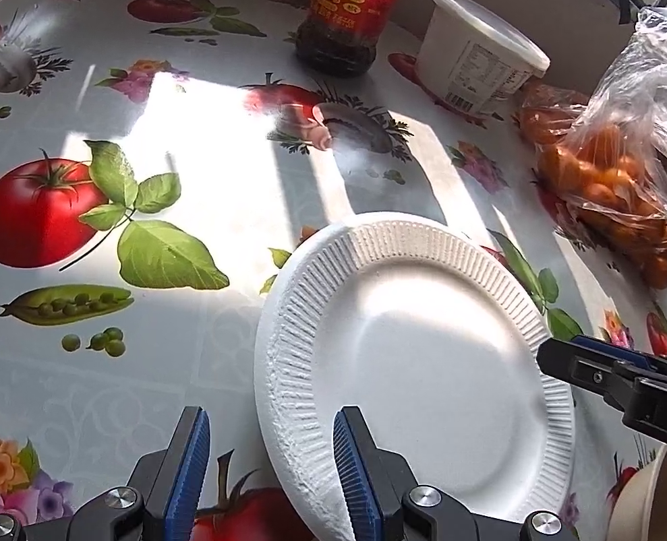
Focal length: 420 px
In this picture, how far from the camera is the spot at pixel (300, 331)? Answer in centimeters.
15.4cm.
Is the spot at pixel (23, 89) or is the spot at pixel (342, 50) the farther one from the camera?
The spot at pixel (342, 50).
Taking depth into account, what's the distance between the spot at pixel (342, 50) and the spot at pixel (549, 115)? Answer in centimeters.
21.8cm.
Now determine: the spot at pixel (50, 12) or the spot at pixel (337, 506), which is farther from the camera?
The spot at pixel (50, 12).
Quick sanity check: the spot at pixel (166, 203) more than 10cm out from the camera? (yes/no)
Yes.
